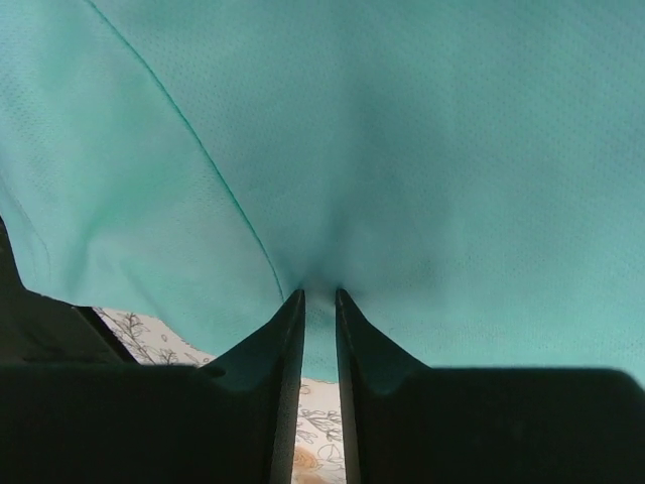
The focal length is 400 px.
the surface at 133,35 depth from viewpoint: 108 millimeters
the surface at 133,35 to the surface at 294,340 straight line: 93 millimeters
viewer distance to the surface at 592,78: 94 millimeters
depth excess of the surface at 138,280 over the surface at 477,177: 57 millimeters
